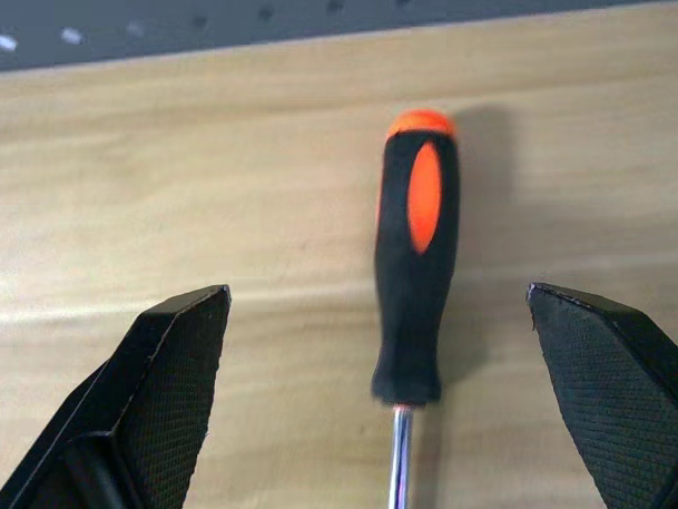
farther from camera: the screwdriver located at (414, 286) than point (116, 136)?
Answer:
nope
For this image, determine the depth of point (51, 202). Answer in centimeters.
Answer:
18 cm
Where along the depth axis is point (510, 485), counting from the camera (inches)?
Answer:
5 in
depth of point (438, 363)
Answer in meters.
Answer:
0.14 m
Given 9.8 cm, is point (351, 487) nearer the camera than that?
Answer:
nope
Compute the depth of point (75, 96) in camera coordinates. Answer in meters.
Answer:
0.20 m
